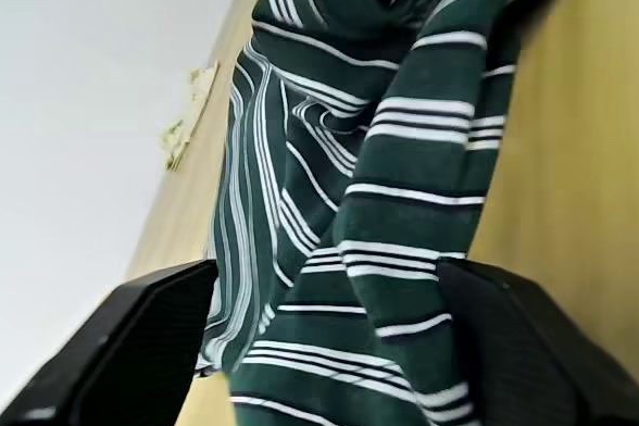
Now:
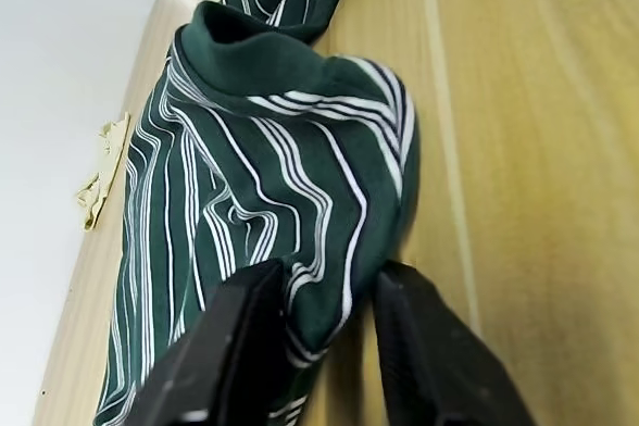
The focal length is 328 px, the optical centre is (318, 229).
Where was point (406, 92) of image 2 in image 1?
moved
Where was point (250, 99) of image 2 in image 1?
moved
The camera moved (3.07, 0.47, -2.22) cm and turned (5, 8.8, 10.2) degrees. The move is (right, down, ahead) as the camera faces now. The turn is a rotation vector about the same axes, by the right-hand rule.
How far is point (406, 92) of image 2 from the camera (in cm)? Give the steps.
Match in image 1: it moved, so can't triangulate
Depth ~ 10.4 cm
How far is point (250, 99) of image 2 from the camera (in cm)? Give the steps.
Match in image 1: it moved, so can't triangulate
Depth ~ 13.5 cm
